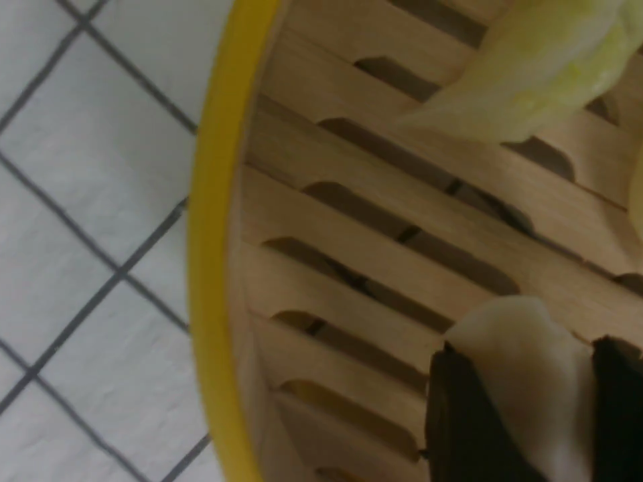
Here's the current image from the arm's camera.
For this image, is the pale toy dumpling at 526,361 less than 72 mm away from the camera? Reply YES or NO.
NO

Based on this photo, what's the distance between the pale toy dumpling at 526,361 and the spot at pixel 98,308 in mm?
115 mm

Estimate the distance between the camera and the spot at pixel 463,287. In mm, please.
140 mm

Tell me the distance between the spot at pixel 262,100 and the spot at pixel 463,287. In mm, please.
61 mm

